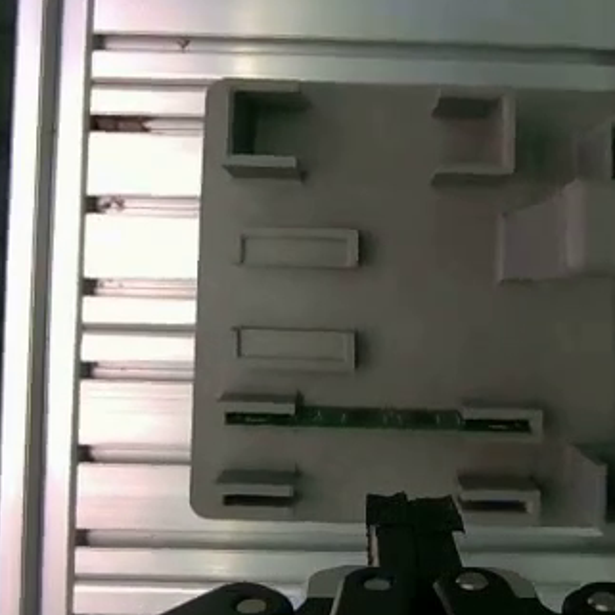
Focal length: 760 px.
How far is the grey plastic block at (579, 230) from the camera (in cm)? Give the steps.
Real size ≈ 2.8 cm
Edge pixels: (579, 181), (579, 274)
Apparent size = 274 - 181 = 93 px
Distance from the camera = focal length · real size / apparent size = 760 · 2.8 / 93 = 22.9 cm
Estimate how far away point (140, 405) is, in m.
0.36
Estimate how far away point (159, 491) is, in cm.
36.2
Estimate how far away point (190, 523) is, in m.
0.36
